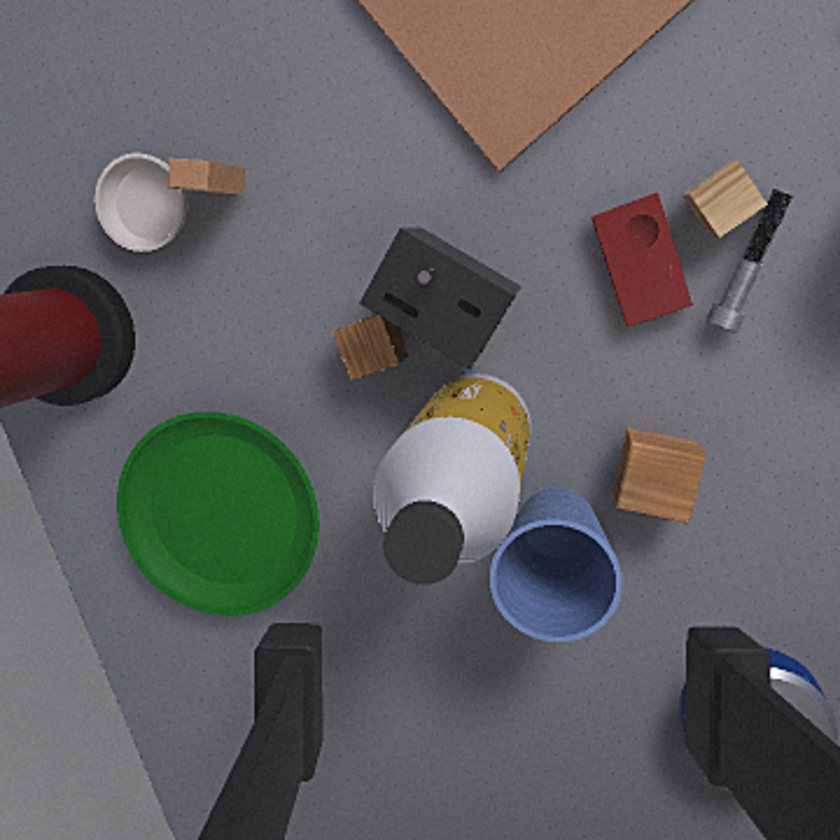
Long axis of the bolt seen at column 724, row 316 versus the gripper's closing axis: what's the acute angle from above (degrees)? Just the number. 70
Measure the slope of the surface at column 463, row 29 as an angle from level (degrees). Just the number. 0
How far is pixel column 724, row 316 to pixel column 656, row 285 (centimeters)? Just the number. 4
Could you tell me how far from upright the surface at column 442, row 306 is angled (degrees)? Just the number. 90
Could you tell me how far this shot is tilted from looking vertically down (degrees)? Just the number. 15
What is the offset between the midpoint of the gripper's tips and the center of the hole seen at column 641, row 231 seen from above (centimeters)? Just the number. 10
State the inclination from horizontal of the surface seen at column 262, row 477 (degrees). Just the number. 0
